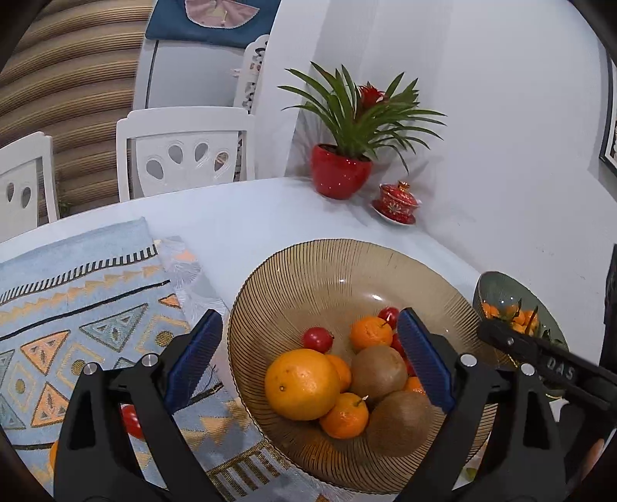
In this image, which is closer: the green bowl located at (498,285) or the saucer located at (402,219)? The green bowl is closer.
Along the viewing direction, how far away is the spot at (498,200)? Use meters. The spot at (498,200) sits about 0.405 meters away.
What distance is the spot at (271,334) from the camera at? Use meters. It's roughly 0.210 meters from the lens.
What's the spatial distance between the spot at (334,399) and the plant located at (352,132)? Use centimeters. About 49.5 centimeters apart.
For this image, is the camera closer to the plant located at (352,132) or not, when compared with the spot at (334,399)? No.
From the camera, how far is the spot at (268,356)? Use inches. That's 7.7 inches.
